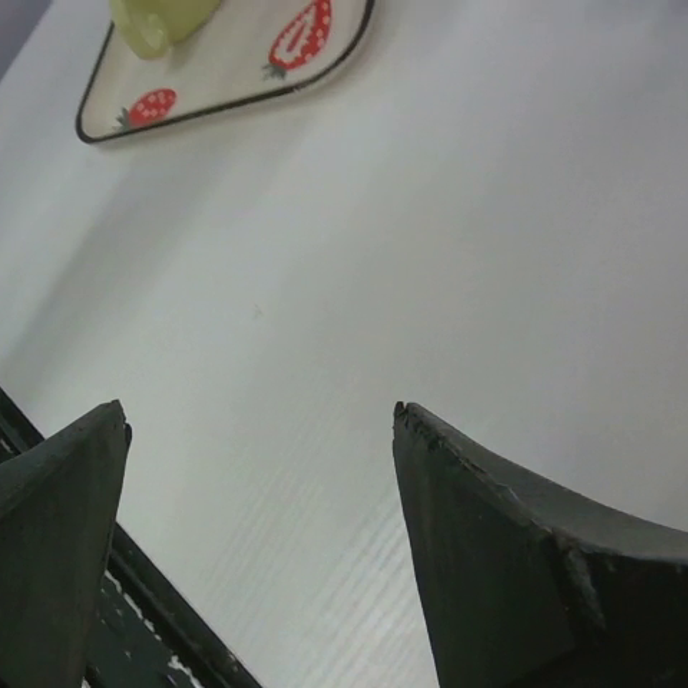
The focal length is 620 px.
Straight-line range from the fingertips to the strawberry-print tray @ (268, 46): 356 mm.
